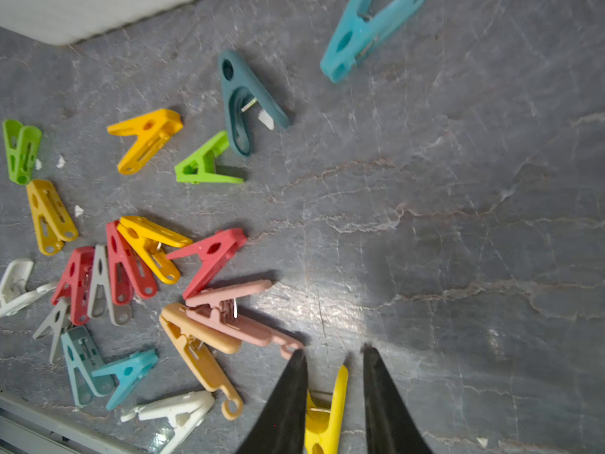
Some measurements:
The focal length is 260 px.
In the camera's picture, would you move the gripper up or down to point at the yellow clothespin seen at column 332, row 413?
Down.
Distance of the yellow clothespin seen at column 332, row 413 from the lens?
13.3 centimeters.
